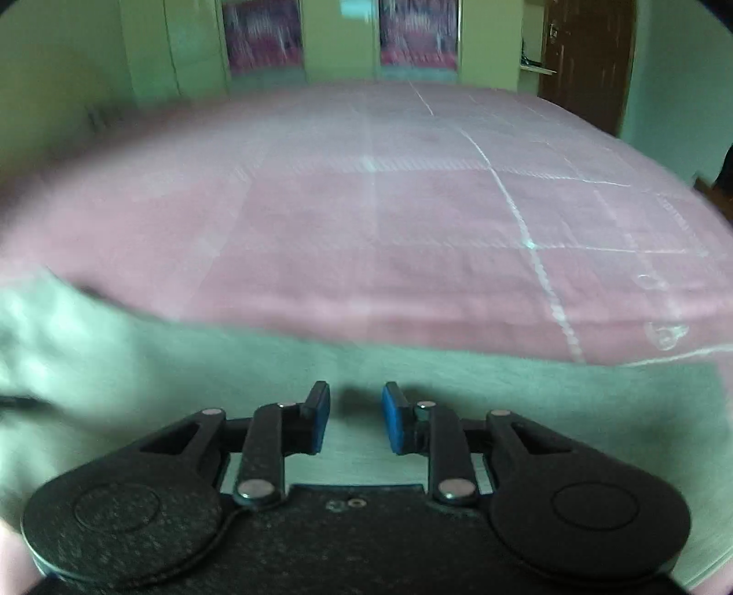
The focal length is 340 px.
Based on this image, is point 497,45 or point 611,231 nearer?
point 611,231

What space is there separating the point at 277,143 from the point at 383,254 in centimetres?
33.6

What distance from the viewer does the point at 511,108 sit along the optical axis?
0.677 m

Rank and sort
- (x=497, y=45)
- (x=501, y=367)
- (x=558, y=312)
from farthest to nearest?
(x=497, y=45)
(x=558, y=312)
(x=501, y=367)

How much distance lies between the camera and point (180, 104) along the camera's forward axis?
3.314 feet

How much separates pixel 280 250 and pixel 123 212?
290 millimetres

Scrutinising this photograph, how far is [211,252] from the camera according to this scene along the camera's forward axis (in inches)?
11.03

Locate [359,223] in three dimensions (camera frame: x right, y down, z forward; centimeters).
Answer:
(-0.2, -8.0, 29.8)

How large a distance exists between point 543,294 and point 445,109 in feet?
1.851

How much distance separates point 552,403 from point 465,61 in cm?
186.7

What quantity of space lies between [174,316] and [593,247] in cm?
37.6

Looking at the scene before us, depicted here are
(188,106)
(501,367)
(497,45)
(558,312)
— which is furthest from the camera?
(497,45)

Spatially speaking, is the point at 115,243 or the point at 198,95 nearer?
the point at 115,243

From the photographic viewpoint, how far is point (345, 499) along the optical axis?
55 mm

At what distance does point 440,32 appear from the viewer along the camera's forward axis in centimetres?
124.2

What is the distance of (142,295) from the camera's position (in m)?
0.246

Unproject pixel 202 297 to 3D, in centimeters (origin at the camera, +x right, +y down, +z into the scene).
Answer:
(-12.3, -1.1, 24.1)

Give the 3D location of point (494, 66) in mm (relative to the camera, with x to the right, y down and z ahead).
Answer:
(712, -1315, 1354)

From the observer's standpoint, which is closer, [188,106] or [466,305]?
[466,305]

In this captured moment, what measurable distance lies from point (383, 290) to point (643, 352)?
205 mm

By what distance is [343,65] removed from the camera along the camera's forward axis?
1387 mm

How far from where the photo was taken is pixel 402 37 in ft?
4.188

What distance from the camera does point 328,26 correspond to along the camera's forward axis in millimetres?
1224
